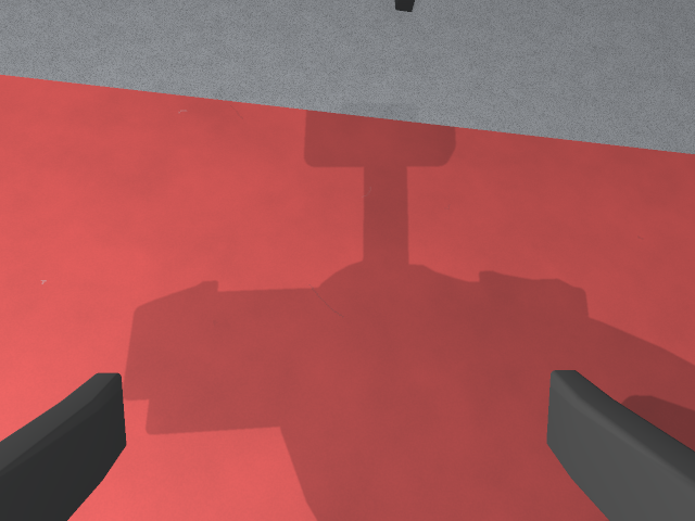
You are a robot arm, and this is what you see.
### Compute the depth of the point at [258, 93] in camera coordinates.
about 171 centimetres

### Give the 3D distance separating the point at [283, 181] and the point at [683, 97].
about 200 centimetres

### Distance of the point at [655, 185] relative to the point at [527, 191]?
about 8 centimetres

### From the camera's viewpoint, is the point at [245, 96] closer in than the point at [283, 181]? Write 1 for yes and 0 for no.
0

